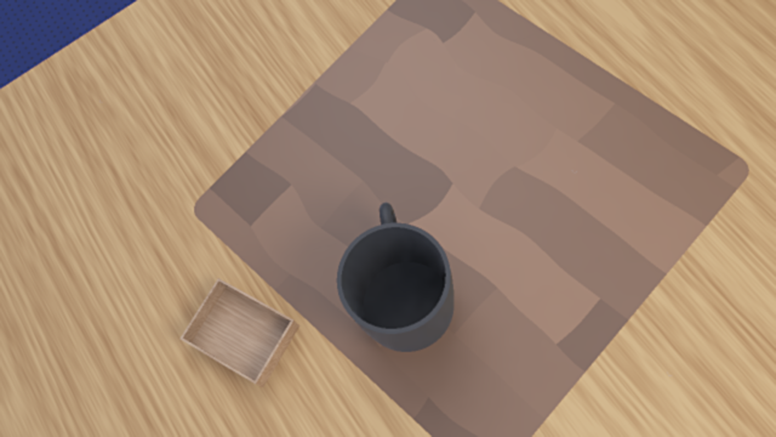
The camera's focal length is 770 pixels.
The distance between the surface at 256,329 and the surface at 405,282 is 13.5 cm.
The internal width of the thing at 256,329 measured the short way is 5.6 cm.
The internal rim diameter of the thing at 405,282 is 7.9 cm.
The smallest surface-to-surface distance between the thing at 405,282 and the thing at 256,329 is 5.2 cm.
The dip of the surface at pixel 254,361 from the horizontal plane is 0 degrees.
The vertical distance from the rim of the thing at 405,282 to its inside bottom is 8.0 cm.
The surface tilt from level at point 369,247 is 89 degrees.
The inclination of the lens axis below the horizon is 68 degrees.
